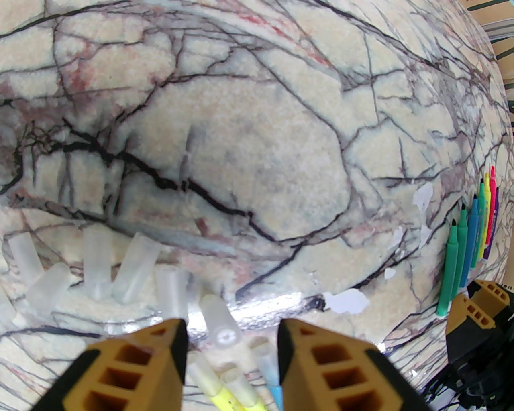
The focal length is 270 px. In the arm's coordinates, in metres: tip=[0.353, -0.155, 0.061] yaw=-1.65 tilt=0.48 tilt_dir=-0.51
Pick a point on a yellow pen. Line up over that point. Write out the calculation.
Yellow pen: at (200, 371)
Spot straight below the gripper: (198, 276)
Offset right in the picture ≈ -0.002 m
Offset up in the picture ≈ -0.067 m
Picture right, in the arm's axes = (cos(yaw), sin(yaw)) = (cos(-1.65), sin(-1.65)) = (-0.079, -0.997)
Picture up, in the arm's axes = (-sin(yaw), cos(yaw)) = (0.997, -0.079)
Move = offset right · picture right + offset up · picture up = -0.002 · (-0.079, -0.997) + (-0.067) · (0.997, -0.079) = (-0.067, 0.007) m
New position = tip + move = (0.353, -0.155) + (-0.067, 0.007) = (0.286, -0.148) m
Length of the move = √((-0.067)² + 0.007²) = 0.067 m
Already lined up (within 0.02 m)? 0.067 ≥ 0.02, so no
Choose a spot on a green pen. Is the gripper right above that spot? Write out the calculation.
Green pen: at (452, 247)
Spot straight below the gripper: (198, 276)
Offset right in the picture ≈ 0.257 m
Offset up in the picture ≈ -0.010 m, after correcting for the viewing angle (in raw pixels, the point is above the landing spot)
Picture right, in the arm's axes = (cos(yaw), sin(yaw)) = (cos(-1.65), sin(-1.65)) = (-0.079, -0.997)
Picture up, in the arm's axes = (-sin(yaw), cos(yaw)) = (0.997, -0.079)
Move = offset right · picture right + offset up · picture up = 0.257 · (-0.079, -0.997) + (-0.010) · (0.997, -0.079) = (-0.030, -0.255) m
New position = tip + move = (0.353, -0.155) + (-0.030, -0.255) = (0.323, -0.410) m
Length of the move = √((-0.030)² + (-0.255)²) = 0.257 m
Lined up (within 0.02 m)? 0.257 ≥ 0.02, so no
